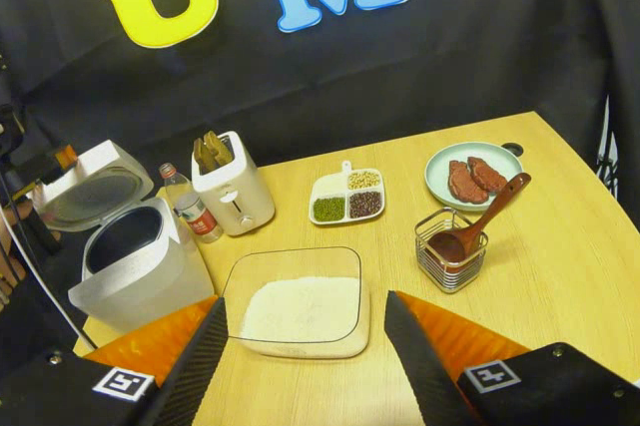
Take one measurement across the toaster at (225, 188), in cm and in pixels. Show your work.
Actual span ≈ 13.1 cm
Edges: (203, 202), (257, 170)
Span in the image = √((257 - 203)² + (202 - 170)²) = 63 px
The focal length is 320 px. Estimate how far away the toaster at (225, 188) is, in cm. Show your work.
Distance = focal length × actual span / span in the image = 320 × 13.1 / 63 = 66.5 cm
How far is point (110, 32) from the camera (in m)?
0.70
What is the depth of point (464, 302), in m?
0.39
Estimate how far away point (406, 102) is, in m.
0.83
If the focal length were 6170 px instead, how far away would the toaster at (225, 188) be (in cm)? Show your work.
Distance = focal length × actual span / span in the image = 6170 × 13.1 / 63 = 1283.0 cm
